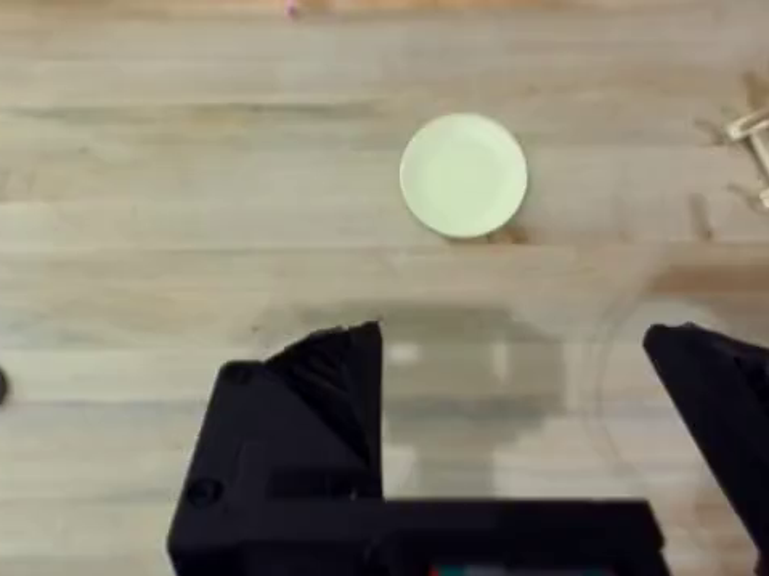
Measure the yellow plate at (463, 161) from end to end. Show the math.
Actual size ~ 11.5 cm
Endpoints: (400, 175), (527, 175)
Size in pixels = 527 - 400 = 127 px
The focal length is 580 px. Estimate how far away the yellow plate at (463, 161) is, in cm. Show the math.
Distance = focal length * actual size / size in pixels = 580 * 11.5 / 127 = 52.5 cm
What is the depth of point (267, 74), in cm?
55.0
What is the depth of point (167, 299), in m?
0.533
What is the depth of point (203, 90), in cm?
55.0
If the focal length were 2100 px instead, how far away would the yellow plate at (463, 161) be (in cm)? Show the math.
Distance = focal length * actual size / size in pixels = 2100 * 11.5 / 127 = 190.2 cm
